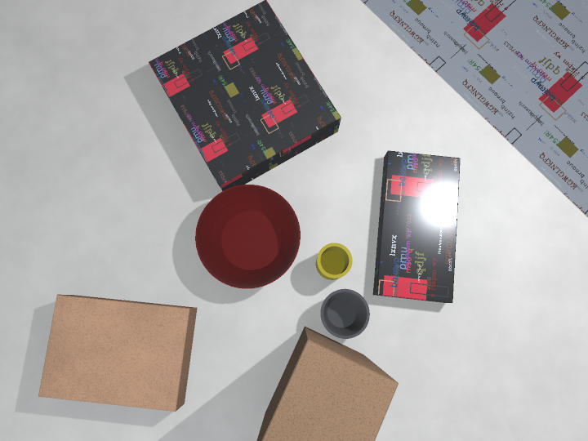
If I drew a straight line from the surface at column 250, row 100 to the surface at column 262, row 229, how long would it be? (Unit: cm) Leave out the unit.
14.2
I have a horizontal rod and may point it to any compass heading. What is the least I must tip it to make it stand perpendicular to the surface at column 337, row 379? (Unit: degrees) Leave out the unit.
90
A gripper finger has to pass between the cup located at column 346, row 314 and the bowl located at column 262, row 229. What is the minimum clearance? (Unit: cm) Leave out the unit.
4.8
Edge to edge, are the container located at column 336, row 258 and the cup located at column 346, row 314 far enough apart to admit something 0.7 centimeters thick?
yes
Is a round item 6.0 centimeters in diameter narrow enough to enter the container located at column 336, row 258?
no
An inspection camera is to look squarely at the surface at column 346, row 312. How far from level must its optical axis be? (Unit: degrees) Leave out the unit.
90
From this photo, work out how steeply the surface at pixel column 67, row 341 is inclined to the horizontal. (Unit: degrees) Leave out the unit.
0
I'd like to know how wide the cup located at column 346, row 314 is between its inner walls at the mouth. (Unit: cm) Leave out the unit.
4.4
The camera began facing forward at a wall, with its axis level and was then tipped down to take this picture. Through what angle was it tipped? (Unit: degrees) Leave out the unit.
80
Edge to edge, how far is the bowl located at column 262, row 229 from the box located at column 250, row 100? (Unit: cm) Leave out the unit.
0.5
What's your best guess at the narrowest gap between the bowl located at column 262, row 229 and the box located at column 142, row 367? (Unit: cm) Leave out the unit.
4.0
